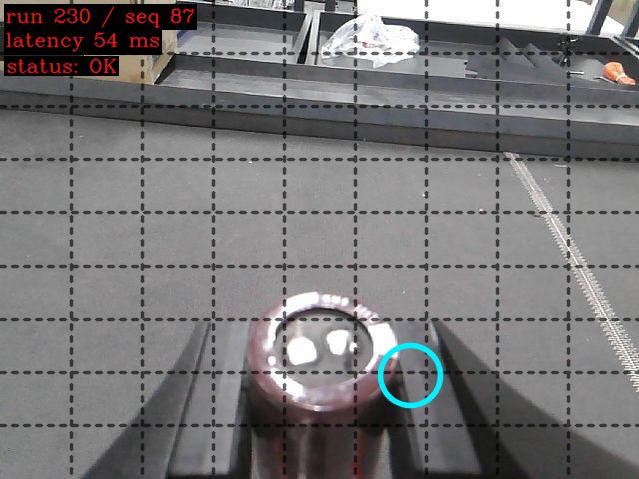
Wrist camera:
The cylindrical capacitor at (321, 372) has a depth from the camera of 9.2cm.
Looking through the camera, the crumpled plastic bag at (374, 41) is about 154.5cm away.
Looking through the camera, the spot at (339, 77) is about 115.4cm away.
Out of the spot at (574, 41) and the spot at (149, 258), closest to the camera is the spot at (149, 258).
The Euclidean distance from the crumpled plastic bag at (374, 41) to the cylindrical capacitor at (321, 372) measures 158.5cm.
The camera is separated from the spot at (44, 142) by 86.2cm.
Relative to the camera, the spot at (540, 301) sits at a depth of 63.5cm.
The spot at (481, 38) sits 174.7cm from the camera.
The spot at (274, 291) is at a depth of 61.9cm.
